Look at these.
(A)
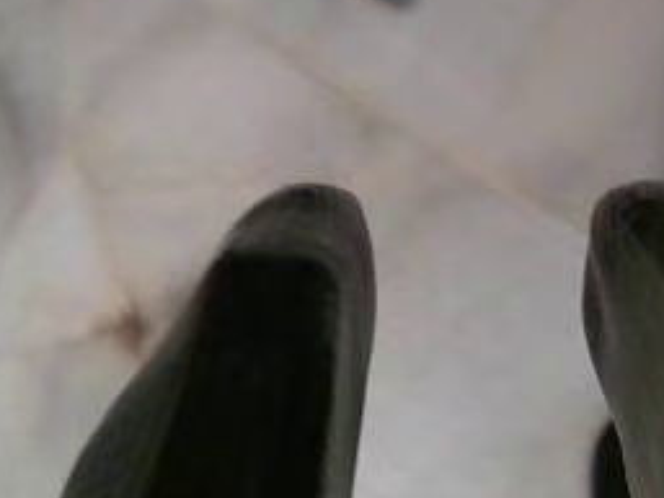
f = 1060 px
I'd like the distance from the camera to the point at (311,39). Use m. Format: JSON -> {"result_m": 0.767}
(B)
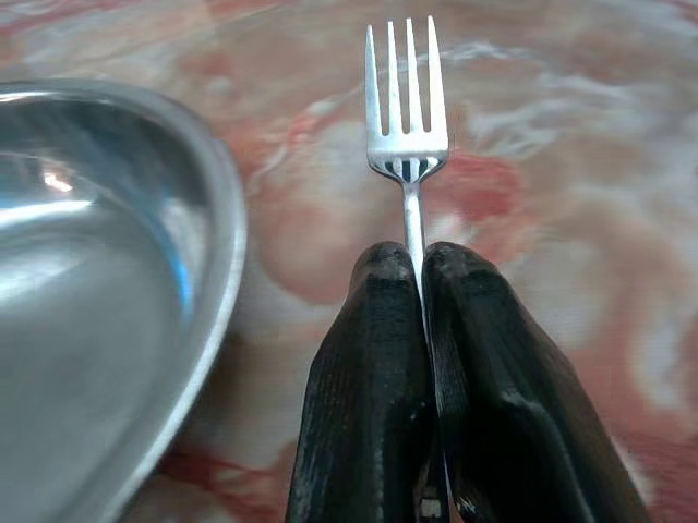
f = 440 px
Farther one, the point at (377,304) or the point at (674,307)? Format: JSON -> {"result": "point at (674,307)"}
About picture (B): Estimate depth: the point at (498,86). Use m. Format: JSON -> {"result_m": 0.221}
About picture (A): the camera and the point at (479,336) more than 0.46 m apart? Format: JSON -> {"result": true}
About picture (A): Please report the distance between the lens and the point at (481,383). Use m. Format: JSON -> {"result_m": 0.697}
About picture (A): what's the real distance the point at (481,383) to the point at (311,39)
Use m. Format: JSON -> {"result_m": 0.278}
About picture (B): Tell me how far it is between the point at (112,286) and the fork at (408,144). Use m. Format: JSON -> {"result_m": 0.101}
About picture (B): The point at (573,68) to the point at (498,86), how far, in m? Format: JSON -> {"result_m": 0.044}
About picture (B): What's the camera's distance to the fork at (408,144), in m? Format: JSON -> {"result_m": 0.125}
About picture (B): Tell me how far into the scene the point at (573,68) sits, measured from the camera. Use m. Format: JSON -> {"result_m": 0.228}
